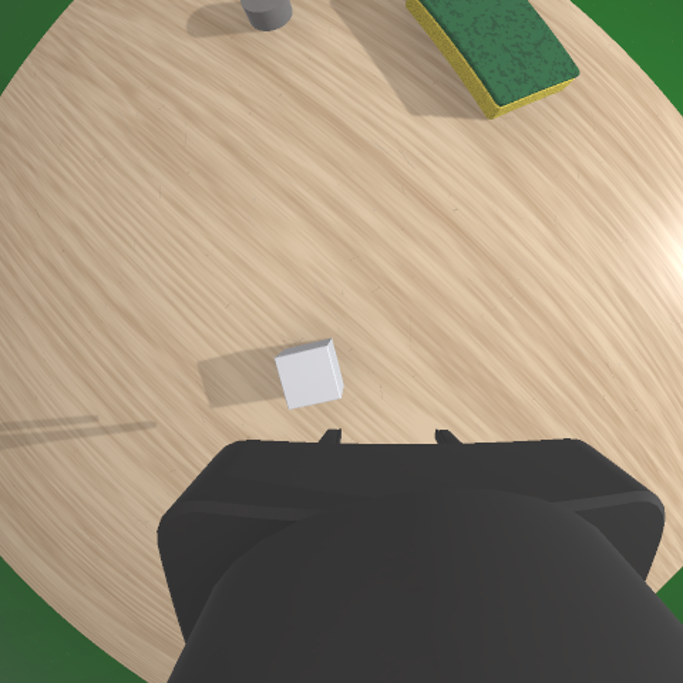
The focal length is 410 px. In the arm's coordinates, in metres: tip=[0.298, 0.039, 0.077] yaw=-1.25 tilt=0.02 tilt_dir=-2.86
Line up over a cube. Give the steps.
Cube: at (309, 373)
Where the gripper would land: (381, 382)
Gap right in the picture ≈ -0.040 m
Gap up in the picture ≈ 0.011 m
Picture right, in the arm's axes = (cos(yaw), sin(yaw)) = (cos(-1.25), sin(-1.25)) = (0.315, -0.949)
Picture up, in the arm's axes = (-sin(yaw), cos(yaw)) = (0.949, 0.315)
Move = gap right × picture right + gap up × picture up = -0.040 × (0.315, -0.949) + 0.011 × (0.949, 0.315) = (-0.002, 0.041) m
New position = tip + move = (0.298, 0.039) + (-0.002, 0.041) = (0.296, 0.080) m
Distance to move = √((-0.002)² + 0.041²) = 0.041 m
Lined up to begin with (within 0.02 m)? 0.041 ≥ 0.02, so no
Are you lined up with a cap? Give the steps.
Cap: at (268, 13)
Where the gripper would land: (381, 382)
Gap right in the picture ≈ -0.073 m
Gap up in the picture ≈ 0.236 m
Picture right, in the arm's axes = (cos(yaw), sin(yaw)) = (cos(-1.25), sin(-1.25)) = (0.315, -0.949)
Picture up, in the arm's axes = (-sin(yaw), cos(yaw)) = (0.949, 0.315)
Move = gap right × picture right + gap up × picture up = -0.073 × (0.315, -0.949) + 0.236 × (0.949, 0.315) = (0.201, 0.144) m
New position = tip + move = (0.298, 0.039) + (0.201, 0.144) = (0.499, 0.183) m
Distance to move = √(0.201² + 0.144²) = 0.247 m
Lined up (within 0.02 m)? 0.247 ≥ 0.02, so no
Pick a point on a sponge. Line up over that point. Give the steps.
Sponge: at (497, 50)
Where the gripper would land: (381, 382)
Gap right in the picture ≈ 0.067 m
Gap up in the picture ≈ 0.204 m
Picture right, in the arm's axes = (cos(yaw), sin(yaw)) = (cos(-1.25), sin(-1.25)) = (0.315, -0.949)
Picture up, in the arm's axes = (-sin(yaw), cos(yaw)) = (0.949, 0.315)
Move = gap right × picture right + gap up × picture up = 0.067 × (0.315, -0.949) + 0.204 × (0.949, 0.315) = (0.215, 0.001) m
New position = tip + move = (0.298, 0.039) + (0.215, 0.001) = (0.513, 0.040) m
Distance to move = √(0.215² + 0.001²) = 0.215 m
Lined up to begin with (within 0.02 m)? 0.215 ≥ 0.02, so no
